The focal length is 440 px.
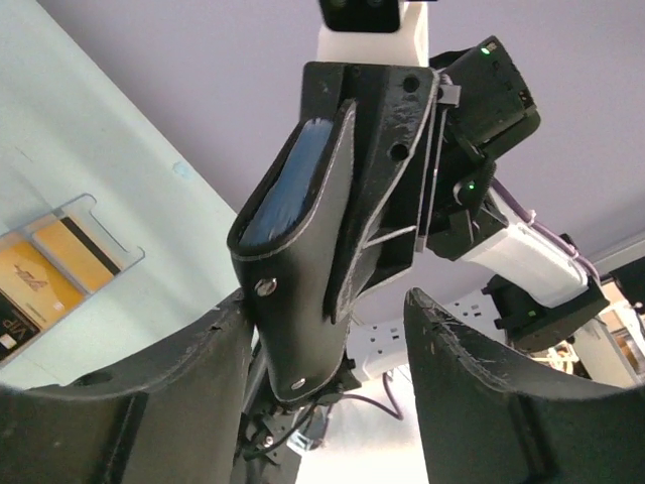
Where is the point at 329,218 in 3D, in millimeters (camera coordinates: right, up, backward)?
(2, 8, -142)

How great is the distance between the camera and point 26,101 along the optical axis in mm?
564

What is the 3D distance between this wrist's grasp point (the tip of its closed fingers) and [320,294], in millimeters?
6

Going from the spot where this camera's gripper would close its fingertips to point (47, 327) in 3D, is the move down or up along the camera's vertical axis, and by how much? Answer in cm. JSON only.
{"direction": "down", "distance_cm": 6.5}

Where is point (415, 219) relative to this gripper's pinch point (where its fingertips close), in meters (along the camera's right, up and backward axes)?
(0.045, 0.031, -0.071)

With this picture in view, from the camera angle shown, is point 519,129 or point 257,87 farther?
point 257,87

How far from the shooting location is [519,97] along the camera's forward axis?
261mm

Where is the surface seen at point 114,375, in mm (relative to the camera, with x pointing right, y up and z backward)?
(-36, -23, -76)

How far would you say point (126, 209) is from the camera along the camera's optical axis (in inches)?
23.73

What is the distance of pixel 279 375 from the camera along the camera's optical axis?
0.548 ft

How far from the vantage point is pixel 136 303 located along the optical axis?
54.0 cm

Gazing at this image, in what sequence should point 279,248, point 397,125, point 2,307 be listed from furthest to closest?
point 2,307
point 397,125
point 279,248

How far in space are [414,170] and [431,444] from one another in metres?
0.137

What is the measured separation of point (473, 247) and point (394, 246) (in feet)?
0.465

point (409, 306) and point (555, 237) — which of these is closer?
point (409, 306)

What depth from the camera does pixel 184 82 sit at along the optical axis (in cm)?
75.1

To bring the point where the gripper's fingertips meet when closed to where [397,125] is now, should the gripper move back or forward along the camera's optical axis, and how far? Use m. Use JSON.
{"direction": "forward", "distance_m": 0.047}

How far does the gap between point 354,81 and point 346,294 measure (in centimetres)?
10.3

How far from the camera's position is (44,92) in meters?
0.594

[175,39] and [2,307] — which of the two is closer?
[2,307]

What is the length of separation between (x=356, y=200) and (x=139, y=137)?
618 mm

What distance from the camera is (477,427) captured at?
2.90 inches

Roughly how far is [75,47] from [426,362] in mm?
784

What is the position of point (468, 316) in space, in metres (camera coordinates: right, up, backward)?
(0.179, -0.091, -0.526)

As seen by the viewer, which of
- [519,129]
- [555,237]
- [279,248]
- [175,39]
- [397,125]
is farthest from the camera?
[175,39]

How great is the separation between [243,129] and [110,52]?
0.253 meters

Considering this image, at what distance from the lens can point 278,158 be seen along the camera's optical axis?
14.2cm
